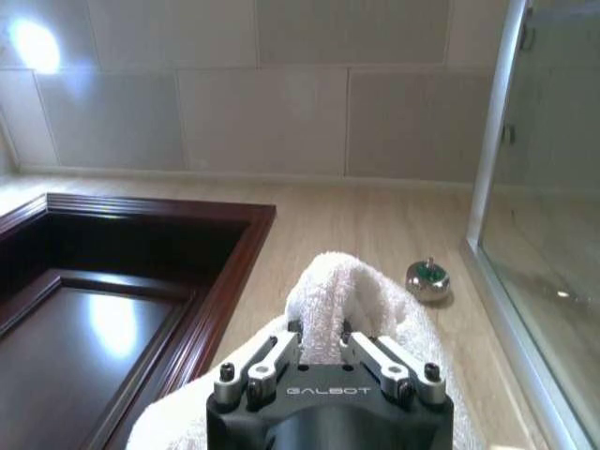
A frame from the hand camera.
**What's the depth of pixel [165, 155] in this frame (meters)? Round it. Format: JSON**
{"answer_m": 1.20}

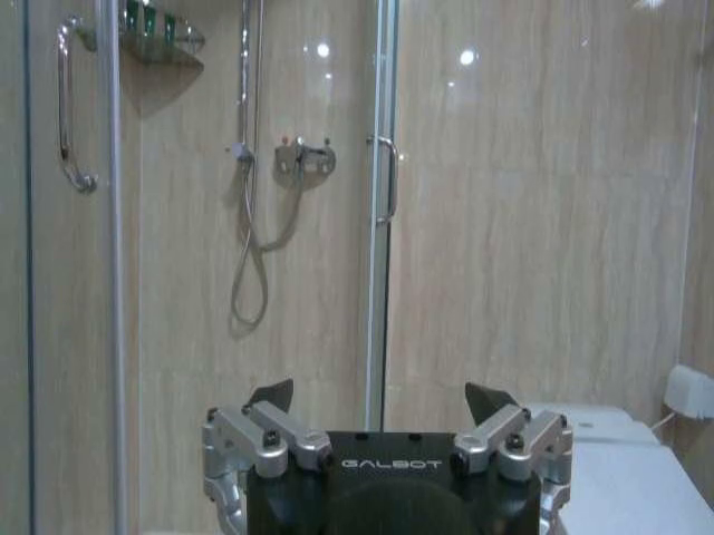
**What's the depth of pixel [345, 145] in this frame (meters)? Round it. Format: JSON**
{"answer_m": 1.29}

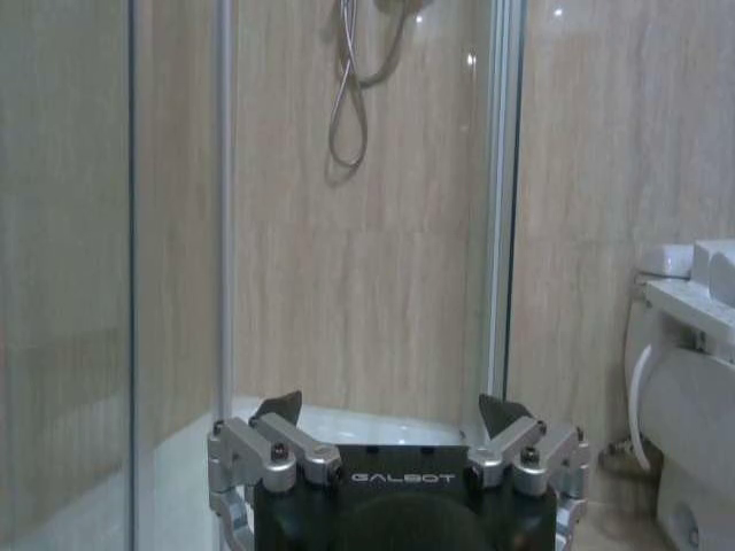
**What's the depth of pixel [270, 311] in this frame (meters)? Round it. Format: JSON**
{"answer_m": 1.25}

